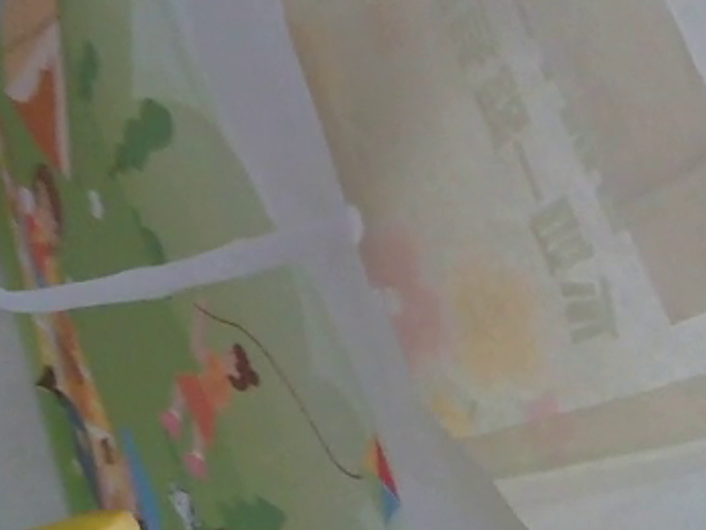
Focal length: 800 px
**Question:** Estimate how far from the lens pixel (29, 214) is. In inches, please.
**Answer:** 11.5 in

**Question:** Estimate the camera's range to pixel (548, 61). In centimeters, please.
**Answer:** 23.4 cm

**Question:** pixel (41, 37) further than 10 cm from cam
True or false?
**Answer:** true

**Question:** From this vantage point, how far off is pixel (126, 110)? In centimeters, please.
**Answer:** 19.7 cm

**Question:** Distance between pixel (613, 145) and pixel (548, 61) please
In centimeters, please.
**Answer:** 3.2 cm

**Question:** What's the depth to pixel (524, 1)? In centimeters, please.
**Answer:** 23.6 cm

